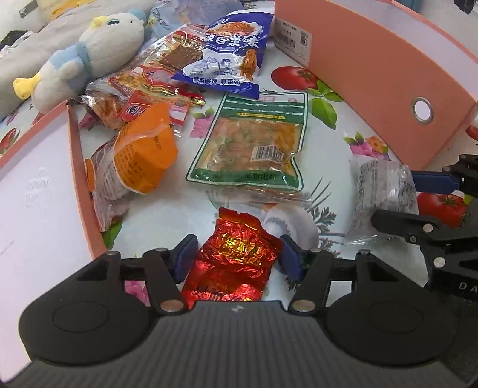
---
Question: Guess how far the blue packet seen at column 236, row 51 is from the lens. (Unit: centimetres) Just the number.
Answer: 26.5

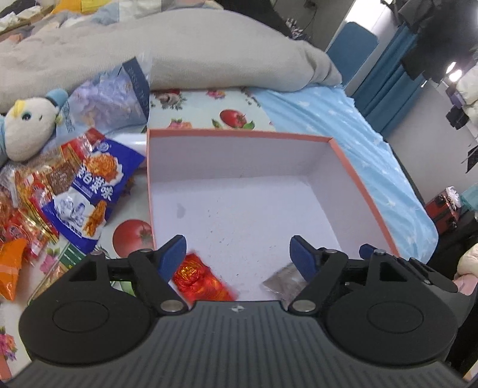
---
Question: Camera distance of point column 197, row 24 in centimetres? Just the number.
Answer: 58.7

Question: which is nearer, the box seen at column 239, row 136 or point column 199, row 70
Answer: box seen at column 239, row 136

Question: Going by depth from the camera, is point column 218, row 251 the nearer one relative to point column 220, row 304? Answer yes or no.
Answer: No

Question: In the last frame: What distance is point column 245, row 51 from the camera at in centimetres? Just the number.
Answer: 59.1

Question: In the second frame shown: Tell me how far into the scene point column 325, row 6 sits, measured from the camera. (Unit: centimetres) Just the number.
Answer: 137.1

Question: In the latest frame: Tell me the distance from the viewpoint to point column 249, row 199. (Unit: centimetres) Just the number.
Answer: 40.6

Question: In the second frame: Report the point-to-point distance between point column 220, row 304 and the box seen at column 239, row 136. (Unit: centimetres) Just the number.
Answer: 29.9

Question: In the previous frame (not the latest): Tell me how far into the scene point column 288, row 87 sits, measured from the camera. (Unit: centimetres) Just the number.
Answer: 26.6

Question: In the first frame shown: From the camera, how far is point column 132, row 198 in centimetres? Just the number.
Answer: 19.1

